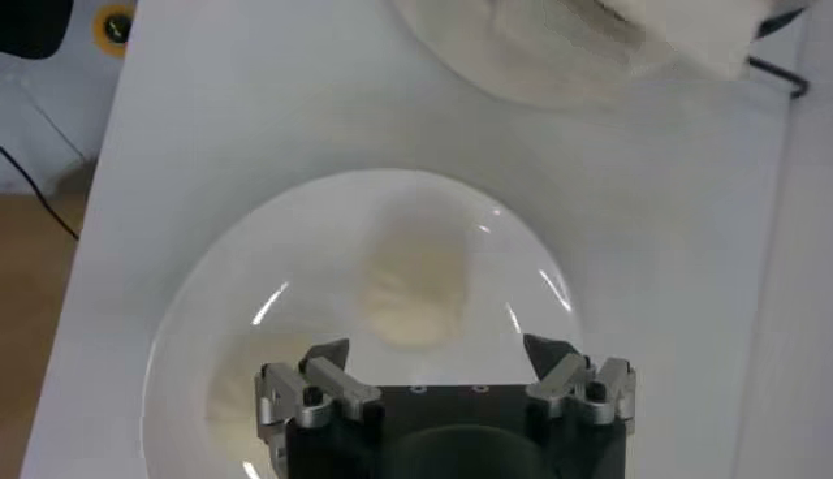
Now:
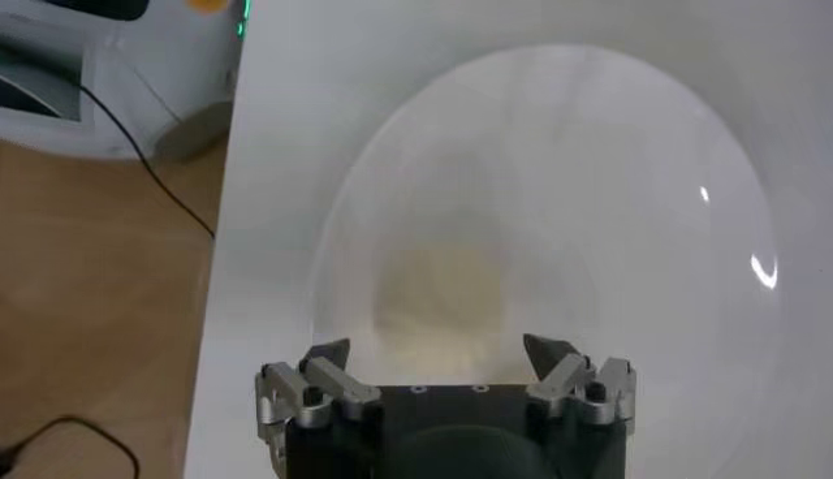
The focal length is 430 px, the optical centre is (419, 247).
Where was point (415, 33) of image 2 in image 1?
[270, 147]
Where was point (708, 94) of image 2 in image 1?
[536, 209]
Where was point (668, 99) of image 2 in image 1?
[492, 217]
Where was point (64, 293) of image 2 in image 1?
out of view
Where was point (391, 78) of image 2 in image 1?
[244, 186]
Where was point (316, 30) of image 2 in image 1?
[175, 141]
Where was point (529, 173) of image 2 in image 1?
[368, 275]
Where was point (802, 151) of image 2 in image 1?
[615, 259]
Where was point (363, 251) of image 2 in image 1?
[202, 346]
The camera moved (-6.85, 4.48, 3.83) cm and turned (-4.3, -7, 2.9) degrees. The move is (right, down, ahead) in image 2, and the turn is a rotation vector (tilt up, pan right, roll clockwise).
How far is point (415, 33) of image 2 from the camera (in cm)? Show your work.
In image 1: (270, 147)
Lens distortion: small
Corrected for the turn = (270, 147) rotated by (4.3, 7, -2.9) degrees = (319, 123)
Parallax in x = 319 - 415 = -96 px
Pixels from centre = 319 - 419 = -100 px
Depth = (focal length × move right - pixels from centre × move ahead) / parallax = (430 × (-6.85) - (-100) × 3.83) / (-96) = (-2945.5 - (-383)) / (-96) = -2562.5 / (-96) = 26.7 cm
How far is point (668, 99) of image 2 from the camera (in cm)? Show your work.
In image 1: (492, 217)
Lens distortion: small
Corrected for the turn = (492, 217) rotated by (4.3, 7, -2.9) degrees = (546, 178)
Parallax in x = 546 - 668 = -122 px
Pixels from centre = 546 - 419 = 127 px
Depth = (focal length × move right - pixels from centre × move ahead) / parallax = (430 × (-6.85) - 127 × 3.83) / (-122) = (-2945.5 - 486.41) / (-122) = -3431.91 / (-122) = 28.1 cm
